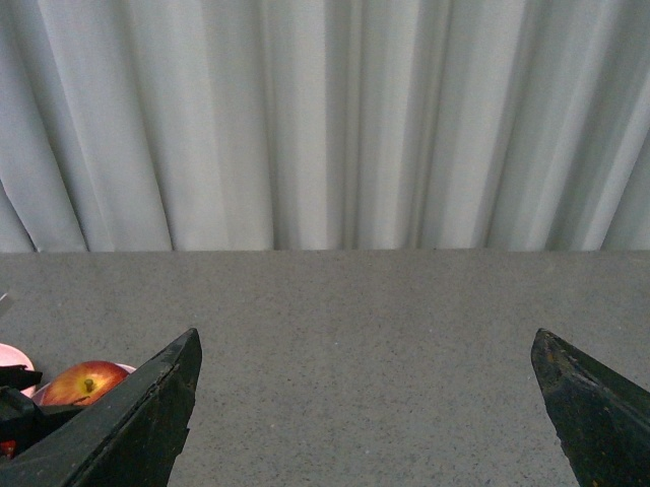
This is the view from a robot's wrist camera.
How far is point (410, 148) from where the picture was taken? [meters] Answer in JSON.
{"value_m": 0.632}
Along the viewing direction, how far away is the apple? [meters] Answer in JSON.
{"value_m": 0.343}
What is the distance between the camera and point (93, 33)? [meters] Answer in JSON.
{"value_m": 0.504}
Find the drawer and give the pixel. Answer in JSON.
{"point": null}
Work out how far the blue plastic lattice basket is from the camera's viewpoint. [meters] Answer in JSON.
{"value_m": null}
